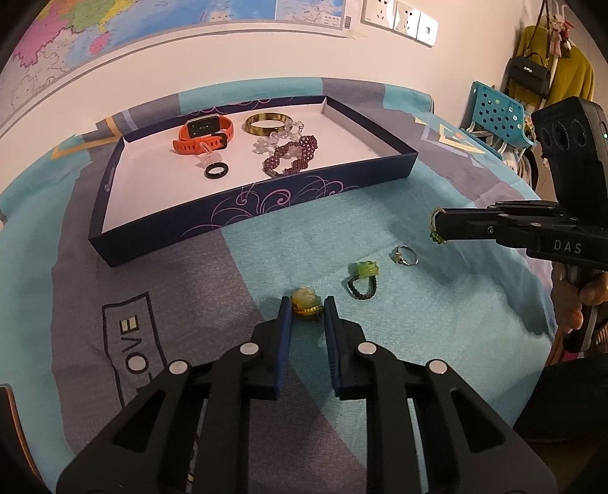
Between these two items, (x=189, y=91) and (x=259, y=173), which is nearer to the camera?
(x=259, y=173)

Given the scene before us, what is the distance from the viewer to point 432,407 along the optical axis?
5.2 centimetres

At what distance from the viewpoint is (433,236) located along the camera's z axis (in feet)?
0.493

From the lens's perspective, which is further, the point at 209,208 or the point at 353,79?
the point at 353,79

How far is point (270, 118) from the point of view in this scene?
28.8 cm

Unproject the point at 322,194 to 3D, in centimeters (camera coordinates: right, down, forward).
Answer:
(1.4, -4.2, 19.0)

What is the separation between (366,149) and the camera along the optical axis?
0.852 ft

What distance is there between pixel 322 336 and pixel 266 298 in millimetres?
39

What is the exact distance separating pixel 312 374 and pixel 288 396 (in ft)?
0.056

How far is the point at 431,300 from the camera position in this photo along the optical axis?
0.459ft

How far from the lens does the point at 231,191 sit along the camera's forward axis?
14.2cm

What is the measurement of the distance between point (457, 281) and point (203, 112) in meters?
0.327

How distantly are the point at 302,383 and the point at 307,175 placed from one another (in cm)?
13.4

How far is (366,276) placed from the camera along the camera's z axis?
0.144 m

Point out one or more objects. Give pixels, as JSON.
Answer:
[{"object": "yellow charm ring", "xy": [306, 299]}]

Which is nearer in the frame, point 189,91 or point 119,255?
point 119,255

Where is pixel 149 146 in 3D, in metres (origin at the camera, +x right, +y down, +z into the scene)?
(-0.195, -0.124, 0.224)

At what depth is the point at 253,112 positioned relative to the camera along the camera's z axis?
0.274m
